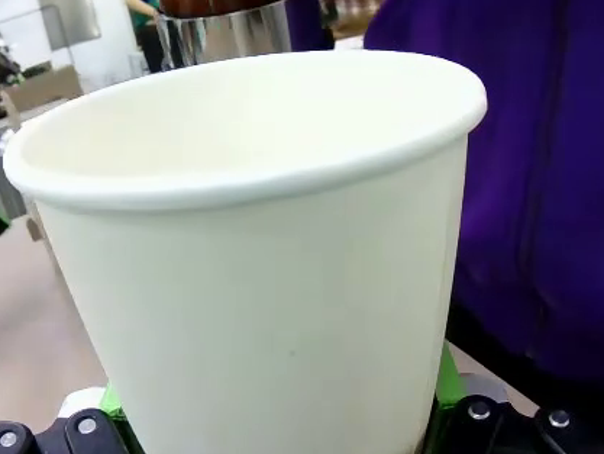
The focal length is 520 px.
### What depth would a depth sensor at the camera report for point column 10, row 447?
About 8.5 cm from the camera.

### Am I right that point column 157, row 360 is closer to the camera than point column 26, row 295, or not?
Yes.

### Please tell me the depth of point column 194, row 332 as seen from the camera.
6.9 cm, roughly.

